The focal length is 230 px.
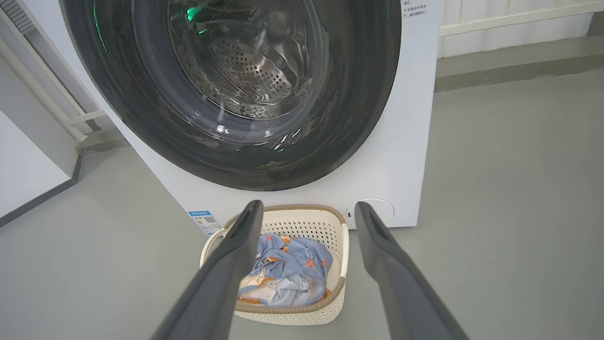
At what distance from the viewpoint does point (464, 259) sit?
1.521 ft

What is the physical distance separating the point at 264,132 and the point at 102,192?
3.531ft

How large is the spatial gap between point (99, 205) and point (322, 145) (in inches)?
43.33

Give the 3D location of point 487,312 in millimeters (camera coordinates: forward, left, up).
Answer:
(387, -325, -249)

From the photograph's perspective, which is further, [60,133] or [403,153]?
[60,133]

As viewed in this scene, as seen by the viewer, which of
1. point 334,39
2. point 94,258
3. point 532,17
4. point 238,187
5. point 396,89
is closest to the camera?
point 334,39

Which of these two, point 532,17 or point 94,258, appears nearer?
point 94,258

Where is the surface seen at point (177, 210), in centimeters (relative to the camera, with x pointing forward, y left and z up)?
(80.7, 42.7, -14.6)

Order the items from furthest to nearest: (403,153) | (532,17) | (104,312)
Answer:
(532,17) → (104,312) → (403,153)

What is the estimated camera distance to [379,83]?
0.956ft

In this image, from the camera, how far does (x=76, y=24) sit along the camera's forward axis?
1.005ft

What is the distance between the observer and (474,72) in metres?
0.953

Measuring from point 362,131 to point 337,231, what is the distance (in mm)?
240

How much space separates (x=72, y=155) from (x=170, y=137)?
1.453 meters

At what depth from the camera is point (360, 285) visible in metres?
0.480

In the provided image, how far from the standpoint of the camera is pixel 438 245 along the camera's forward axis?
1.638 ft

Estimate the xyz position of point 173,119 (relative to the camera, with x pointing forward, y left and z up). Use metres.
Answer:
(0.408, 0.222, 0.087)

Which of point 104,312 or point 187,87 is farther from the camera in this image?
point 104,312

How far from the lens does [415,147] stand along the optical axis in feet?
1.289

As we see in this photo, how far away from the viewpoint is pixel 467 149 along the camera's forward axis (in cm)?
69.5

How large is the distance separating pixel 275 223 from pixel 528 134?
2.612 ft

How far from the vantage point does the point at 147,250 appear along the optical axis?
2.299 ft

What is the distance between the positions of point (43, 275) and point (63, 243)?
13.5cm
